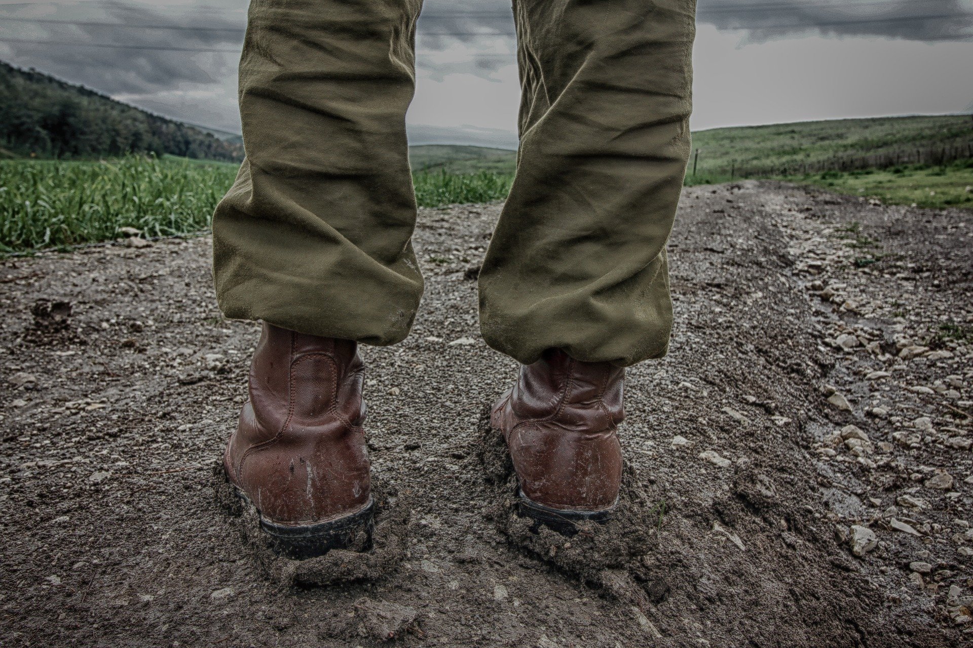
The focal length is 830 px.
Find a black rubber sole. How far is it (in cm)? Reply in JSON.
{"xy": [318, 532], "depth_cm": 57.6}
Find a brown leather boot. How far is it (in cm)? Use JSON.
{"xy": [304, 443], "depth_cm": 57.4}
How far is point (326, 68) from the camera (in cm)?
52.8
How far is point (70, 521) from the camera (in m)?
0.647
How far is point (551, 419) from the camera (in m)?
0.625
